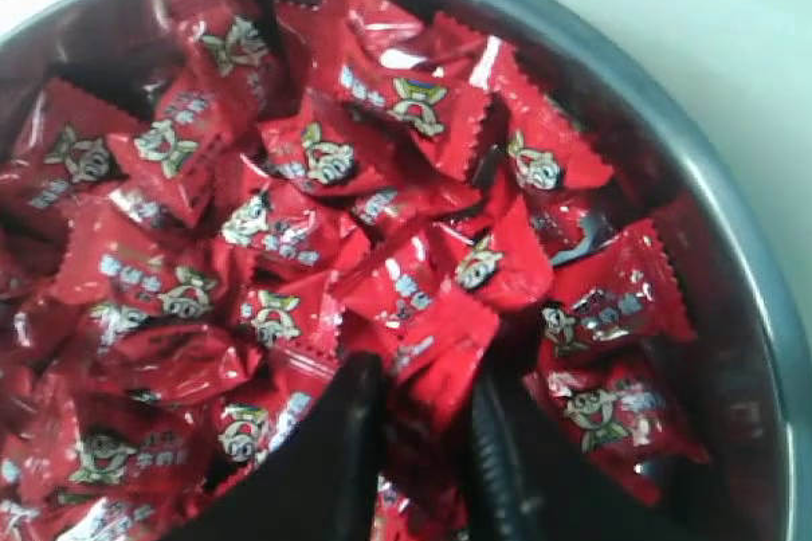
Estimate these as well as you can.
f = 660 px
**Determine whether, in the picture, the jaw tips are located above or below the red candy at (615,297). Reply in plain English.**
The jaw tips appear below the red candy at (615,297) in the picture.

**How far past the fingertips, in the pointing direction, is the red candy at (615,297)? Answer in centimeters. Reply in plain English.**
Approximately 3.3 centimeters.

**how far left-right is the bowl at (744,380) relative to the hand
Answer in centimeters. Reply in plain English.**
I'd say 6.7 centimeters to the right.

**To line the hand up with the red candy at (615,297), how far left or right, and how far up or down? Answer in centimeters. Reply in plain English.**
4.4 centimeters to the right and 0.3 centimeters up.

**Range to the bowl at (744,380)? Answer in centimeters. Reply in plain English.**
About 13.9 centimeters from the camera.

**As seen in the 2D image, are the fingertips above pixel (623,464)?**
Yes.

